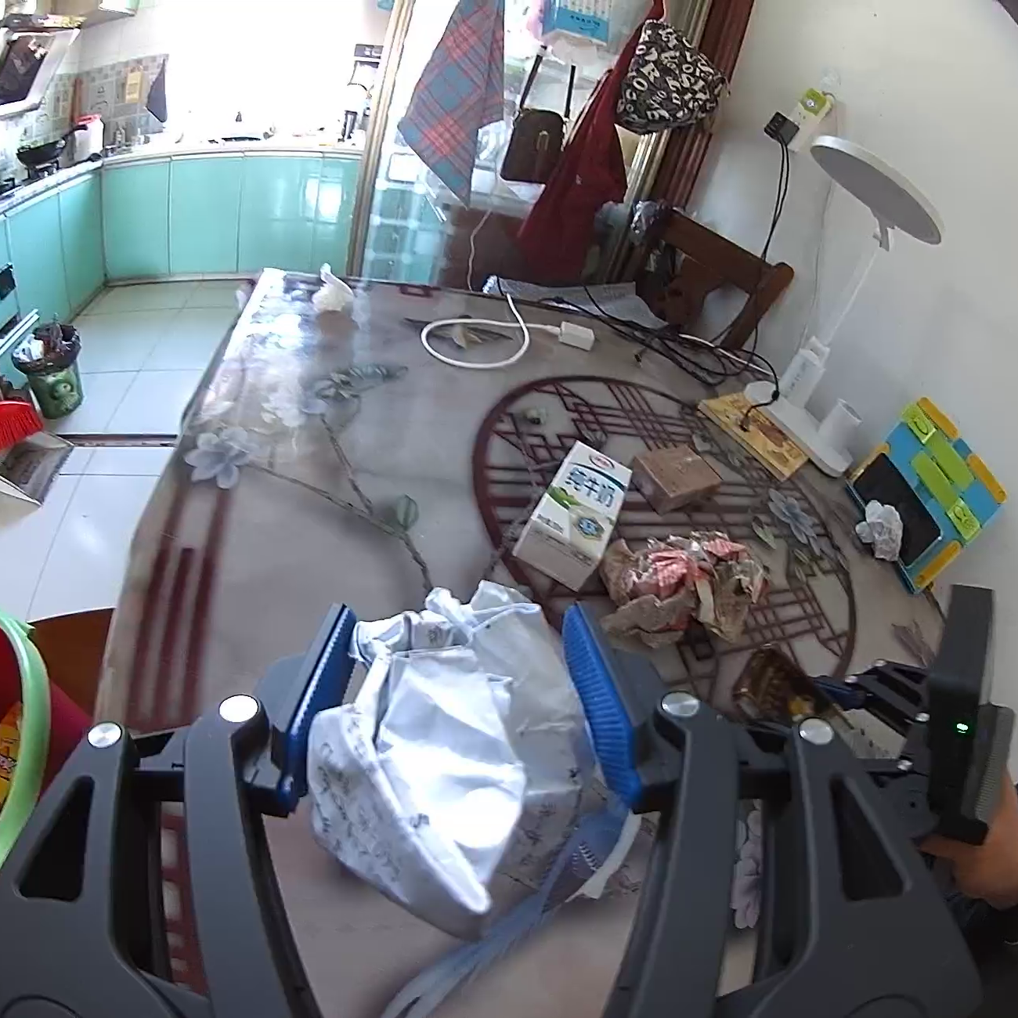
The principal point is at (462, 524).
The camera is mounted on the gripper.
Query: Roughly where is the crumpled white paper wad relative to the camera, in inches? Use x right, y down, z forward for the axes and give x, y, z.
Result: [-0.1, 2.0, 3.0]
